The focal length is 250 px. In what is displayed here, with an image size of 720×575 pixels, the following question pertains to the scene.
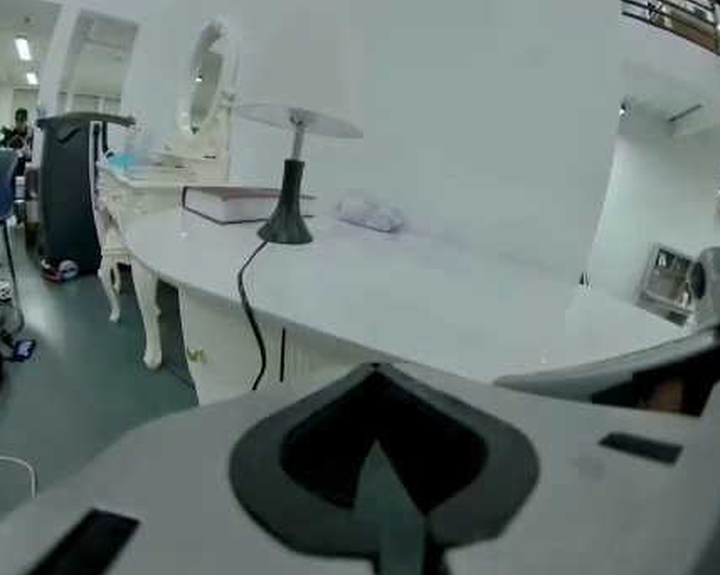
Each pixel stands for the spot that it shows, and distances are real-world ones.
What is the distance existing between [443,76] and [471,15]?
213 millimetres

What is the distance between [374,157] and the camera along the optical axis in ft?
2.251

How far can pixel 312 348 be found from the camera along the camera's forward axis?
38.2cm

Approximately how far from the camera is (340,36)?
1.944 ft

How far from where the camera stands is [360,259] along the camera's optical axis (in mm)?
402

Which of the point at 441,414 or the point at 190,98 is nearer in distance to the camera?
the point at 441,414

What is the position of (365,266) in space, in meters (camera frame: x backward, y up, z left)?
(-0.379, 0.031, -0.009)

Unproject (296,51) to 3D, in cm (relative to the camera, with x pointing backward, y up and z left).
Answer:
(-67.7, 85.7, 24.5)

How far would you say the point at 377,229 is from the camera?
0.634 m

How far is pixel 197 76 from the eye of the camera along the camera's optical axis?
3.318ft

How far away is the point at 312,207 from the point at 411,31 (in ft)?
2.008

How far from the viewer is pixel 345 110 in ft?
2.219

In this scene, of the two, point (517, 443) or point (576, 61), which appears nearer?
point (517, 443)

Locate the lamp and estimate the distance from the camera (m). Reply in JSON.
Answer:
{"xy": [296, 83], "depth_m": 0.721}

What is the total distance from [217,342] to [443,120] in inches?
28.16

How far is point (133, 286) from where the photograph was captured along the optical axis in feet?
4.512

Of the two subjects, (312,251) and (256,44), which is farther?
(256,44)

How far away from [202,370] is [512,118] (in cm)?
86.6
